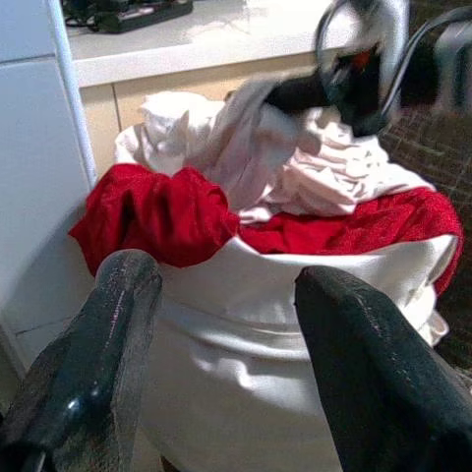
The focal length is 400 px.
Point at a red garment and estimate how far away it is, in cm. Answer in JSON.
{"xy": [176, 218], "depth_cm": 28.5}
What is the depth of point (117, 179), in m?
0.324
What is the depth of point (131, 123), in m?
0.633
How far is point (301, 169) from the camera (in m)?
0.445
